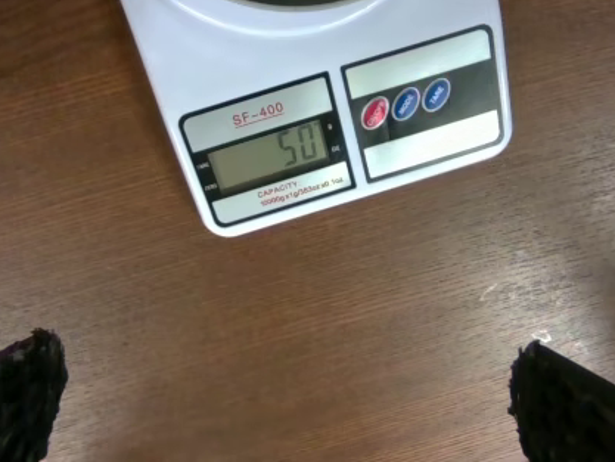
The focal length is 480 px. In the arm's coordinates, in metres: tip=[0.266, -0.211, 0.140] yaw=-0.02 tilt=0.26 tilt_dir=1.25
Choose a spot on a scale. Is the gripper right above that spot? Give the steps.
Scale: at (331, 87)
Spot straight below the gripper: (273, 210)
Gap right in the image ≈ 0.025 m
Gap up in the image ≈ 0.057 m
Image right, in the arm's axes = (cos(yaw), sin(yaw)) = (cos(-0.02), sin(-0.02)) = (1.000, -0.020)
Image up, in the arm's axes = (-sin(yaw), cos(yaw)) = (0.020, 1.000)
Move = gap right · image right + gap up · image up = 0.025 · (1.000, -0.020) + 0.057 · (0.020, 1.000) = (0.026, 0.057) m
Goal = tip + move = (0.266, -0.211) + (0.026, 0.057) = (0.292, -0.154) m
Length of the move = √(0.026² + 0.057²) = 0.063 m
Lined up (within 0.02 m)? 0.063 ≥ 0.02, so no
